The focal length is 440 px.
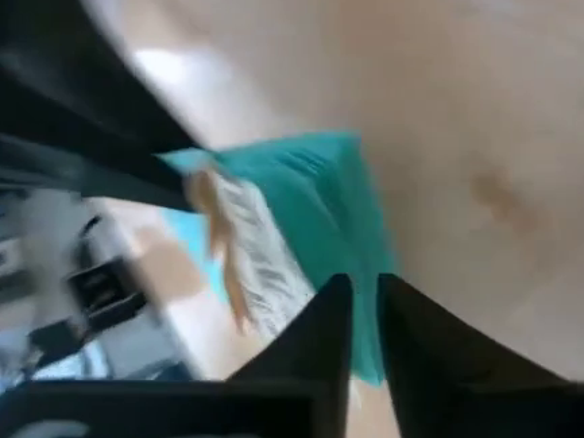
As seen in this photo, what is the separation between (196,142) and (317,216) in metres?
0.052

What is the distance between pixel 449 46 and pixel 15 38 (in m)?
0.111

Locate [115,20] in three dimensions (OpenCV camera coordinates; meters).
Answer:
(-0.106, -0.119, 0.267)

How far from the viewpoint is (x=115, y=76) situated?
0.128m

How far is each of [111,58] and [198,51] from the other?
0.247 feet

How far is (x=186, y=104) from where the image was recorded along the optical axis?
0.726ft

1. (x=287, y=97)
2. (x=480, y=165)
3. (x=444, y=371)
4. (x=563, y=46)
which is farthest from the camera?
(x=287, y=97)

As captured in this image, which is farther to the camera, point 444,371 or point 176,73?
point 176,73

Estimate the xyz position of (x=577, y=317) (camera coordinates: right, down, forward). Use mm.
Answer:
(65, 22, 95)

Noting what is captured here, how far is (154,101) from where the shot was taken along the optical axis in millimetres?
134

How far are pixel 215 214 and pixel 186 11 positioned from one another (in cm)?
12.0

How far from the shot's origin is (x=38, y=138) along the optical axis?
4.49 inches

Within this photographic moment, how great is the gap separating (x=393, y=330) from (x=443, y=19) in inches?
2.92

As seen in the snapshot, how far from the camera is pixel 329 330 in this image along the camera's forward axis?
0.074 metres

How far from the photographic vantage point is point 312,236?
0.355 feet

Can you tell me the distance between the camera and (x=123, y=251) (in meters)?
0.386

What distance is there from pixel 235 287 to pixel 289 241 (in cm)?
2.9

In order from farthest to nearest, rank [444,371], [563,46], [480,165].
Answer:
[480,165], [563,46], [444,371]

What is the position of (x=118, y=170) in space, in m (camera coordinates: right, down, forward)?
(-0.048, -0.013, 0.124)

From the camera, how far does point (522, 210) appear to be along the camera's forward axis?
0.099 meters

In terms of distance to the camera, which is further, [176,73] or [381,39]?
[176,73]

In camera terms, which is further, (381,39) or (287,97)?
(287,97)

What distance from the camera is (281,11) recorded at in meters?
0.147
